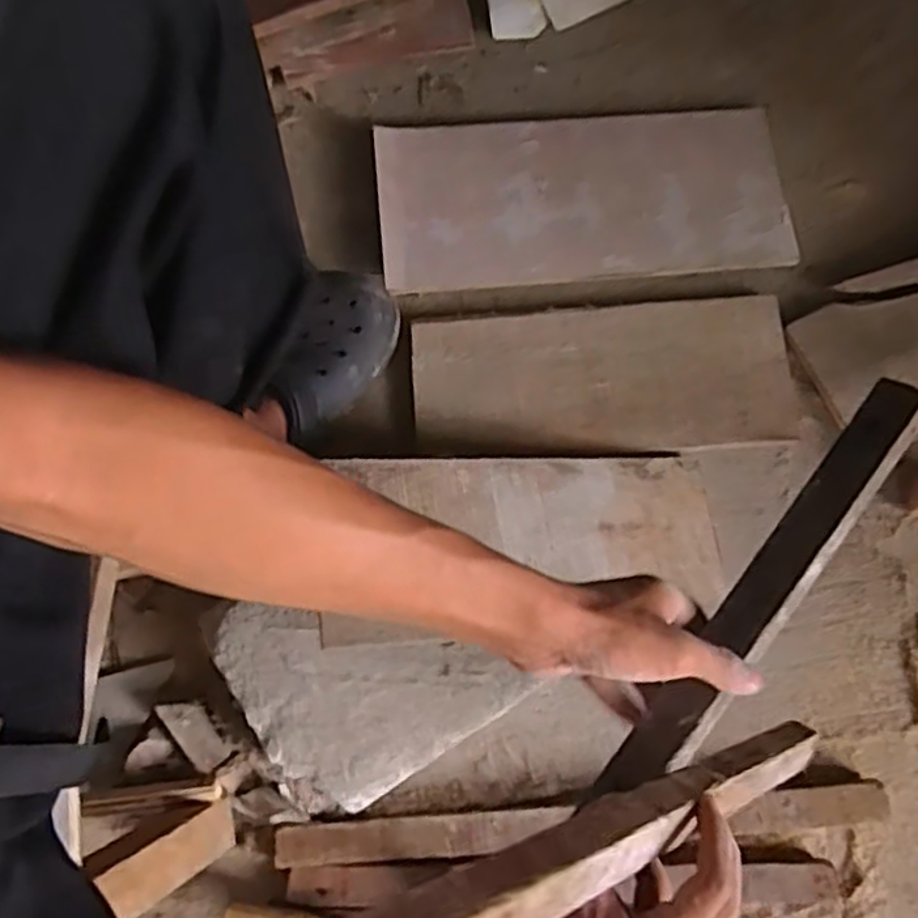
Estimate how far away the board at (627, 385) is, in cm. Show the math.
Endpoints: (414, 397), (789, 367)
True span ≈ 35.3 cm
Span in the image = √((789 - 414)² + (397 - 367)²) = 376 px
Focal length ≈ 800 px
Distance = focal length · true span / span in the image = 800 · 35.3 / 376 = 75.1 cm
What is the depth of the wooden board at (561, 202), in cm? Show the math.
Endpoints: (379, 213), (780, 184)
True span ≈ 39.6 cm
Span in the image = √((780 - 379)² + (213 - 184)²) = 402 px
Distance = focal length · true span / span in the image = 800 · 39.6 / 402 = 78.8 cm
